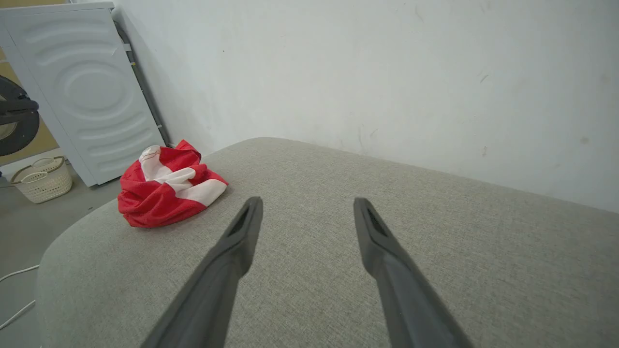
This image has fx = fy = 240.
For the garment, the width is 0.4 feet.
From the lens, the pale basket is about 4.1 feet away.
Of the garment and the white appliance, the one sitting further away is the white appliance.
